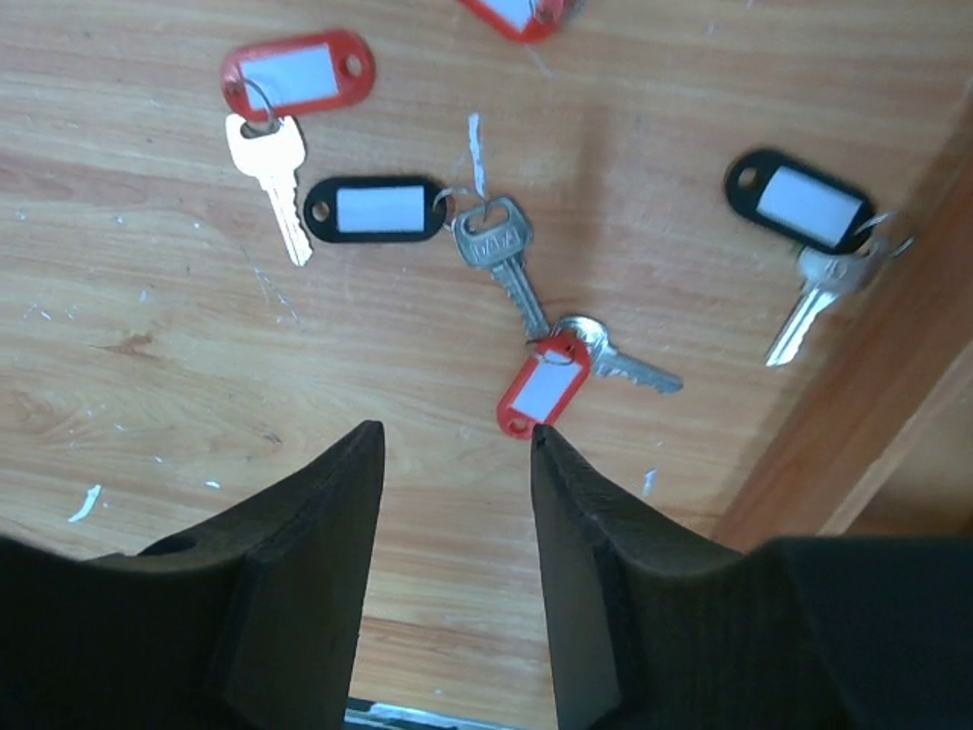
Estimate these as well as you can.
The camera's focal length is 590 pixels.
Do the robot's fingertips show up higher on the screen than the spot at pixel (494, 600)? yes
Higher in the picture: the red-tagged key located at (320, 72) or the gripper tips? the red-tagged key located at (320, 72)
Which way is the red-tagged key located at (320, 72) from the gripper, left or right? left
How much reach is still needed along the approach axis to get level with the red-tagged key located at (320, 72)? about 10.4 cm
